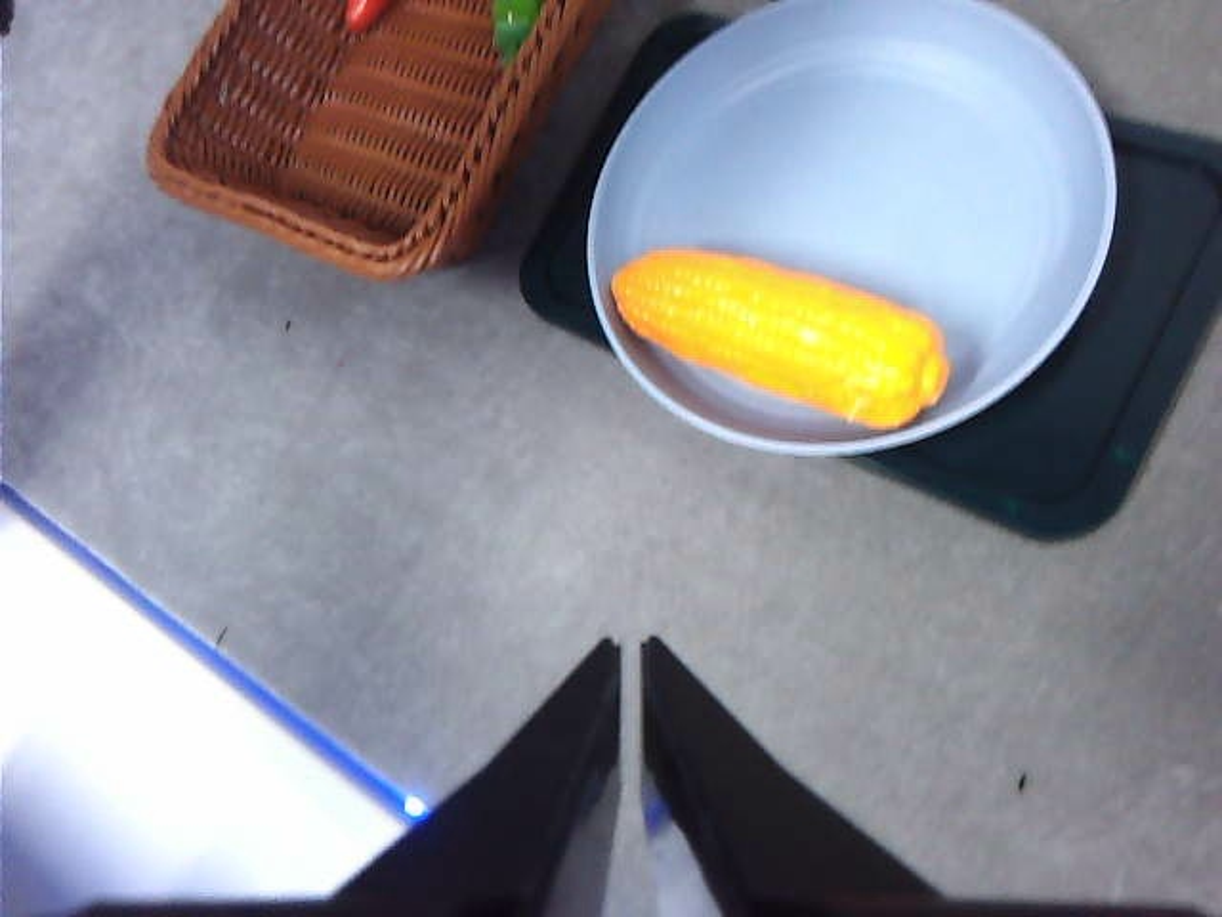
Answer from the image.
Prompt: Depth check: which is nearer the camera, the light-blue plate or the corn?
Response: the corn

Prompt: Please work out how wide the corn is.
Response: 4.6 cm

Prompt: What is the true length of the corn, not its size in pixels?
Response: 13.9 cm

Prompt: How far away from the viewer does the flat black tray sit?
Response: 31.3 cm

Prompt: From this vantage point, how far off is the brown wicker basket?
Response: 45.4 cm

